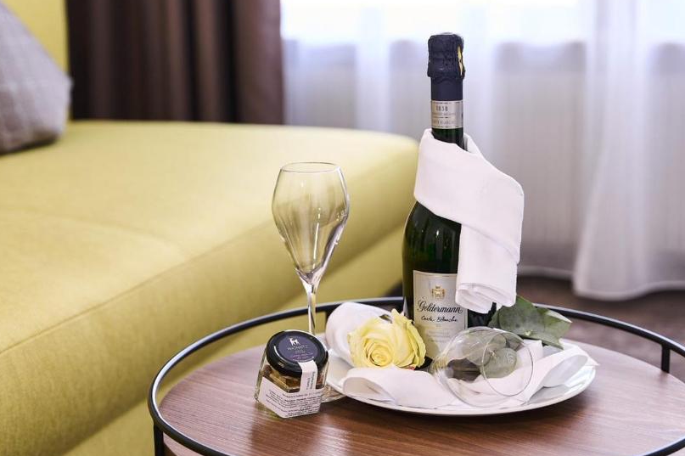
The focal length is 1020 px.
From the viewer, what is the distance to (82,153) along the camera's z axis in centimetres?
221

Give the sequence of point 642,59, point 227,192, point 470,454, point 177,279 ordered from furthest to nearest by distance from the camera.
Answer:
point 642,59
point 227,192
point 177,279
point 470,454

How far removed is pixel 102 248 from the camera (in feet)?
4.84

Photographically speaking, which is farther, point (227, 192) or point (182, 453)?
point (227, 192)

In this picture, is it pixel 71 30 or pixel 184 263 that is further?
pixel 71 30

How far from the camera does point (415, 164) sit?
2487mm

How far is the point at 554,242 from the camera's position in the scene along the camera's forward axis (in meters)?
2.93

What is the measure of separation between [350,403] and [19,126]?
1450mm

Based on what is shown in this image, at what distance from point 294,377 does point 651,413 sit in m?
0.33

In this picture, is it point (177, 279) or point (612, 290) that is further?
point (612, 290)

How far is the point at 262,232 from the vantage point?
175 cm

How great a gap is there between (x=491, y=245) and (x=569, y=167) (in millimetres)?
1975

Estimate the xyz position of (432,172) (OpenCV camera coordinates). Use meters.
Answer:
(0.09, -0.05, 0.98)

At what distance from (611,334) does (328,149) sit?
817 mm

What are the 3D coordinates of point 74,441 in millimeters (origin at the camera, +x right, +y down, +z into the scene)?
(-344, 273, 1294)

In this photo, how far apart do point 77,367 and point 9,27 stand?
124 cm

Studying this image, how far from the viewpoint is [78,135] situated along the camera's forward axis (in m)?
2.48

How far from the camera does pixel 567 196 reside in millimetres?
2885

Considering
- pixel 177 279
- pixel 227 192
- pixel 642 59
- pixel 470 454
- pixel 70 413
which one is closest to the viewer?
pixel 470 454

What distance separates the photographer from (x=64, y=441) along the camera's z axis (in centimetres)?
126

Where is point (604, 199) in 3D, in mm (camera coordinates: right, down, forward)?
(698, -74, 2735)

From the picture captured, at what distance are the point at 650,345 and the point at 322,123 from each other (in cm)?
123

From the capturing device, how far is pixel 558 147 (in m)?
2.87
